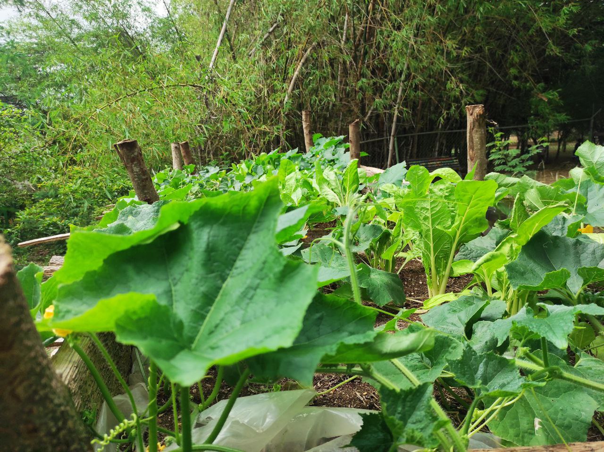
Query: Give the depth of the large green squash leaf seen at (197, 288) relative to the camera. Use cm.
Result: Depth: 43.5 cm.
